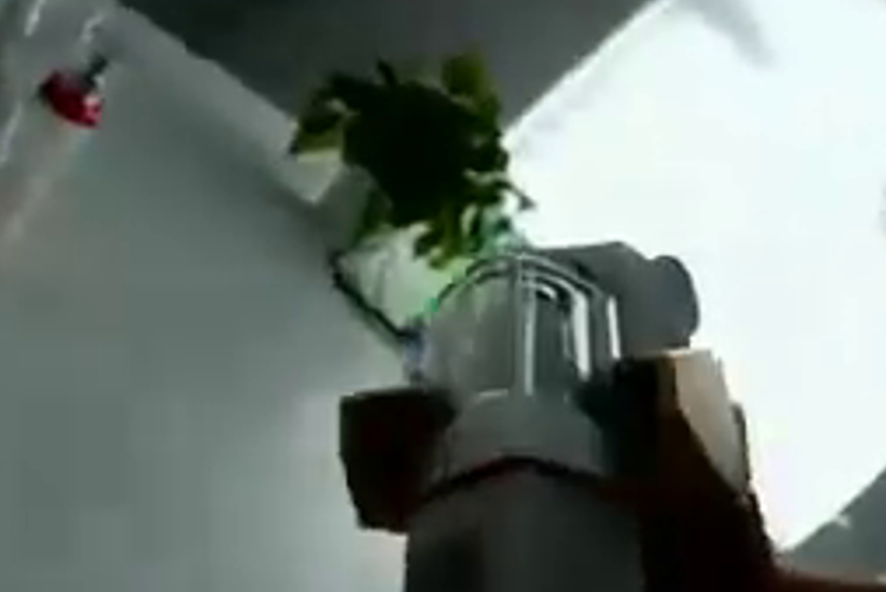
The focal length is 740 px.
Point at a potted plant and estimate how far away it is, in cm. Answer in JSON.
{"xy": [425, 197], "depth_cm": 110.0}
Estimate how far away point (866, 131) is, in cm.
243.9
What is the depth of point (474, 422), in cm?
10.1
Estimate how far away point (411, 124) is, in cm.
110.0
